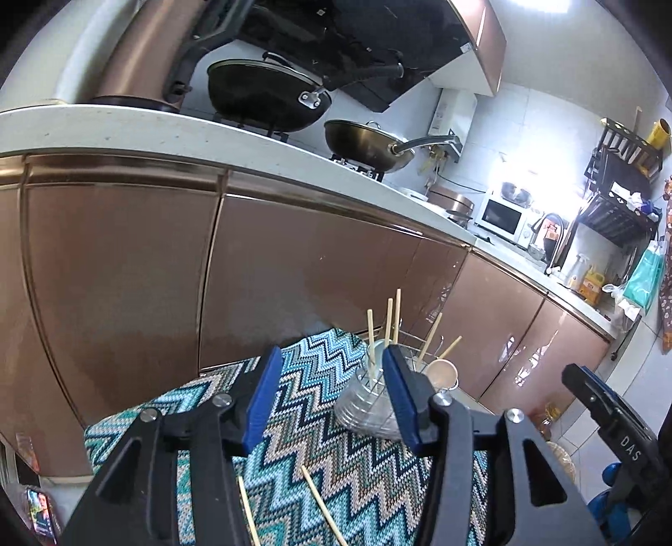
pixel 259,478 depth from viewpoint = 22.6 centimetres
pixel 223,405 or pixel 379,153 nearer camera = pixel 223,405
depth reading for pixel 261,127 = 50.6 centimetres
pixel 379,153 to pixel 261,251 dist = 54.7 centimetres
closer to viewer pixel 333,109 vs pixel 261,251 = pixel 261,251
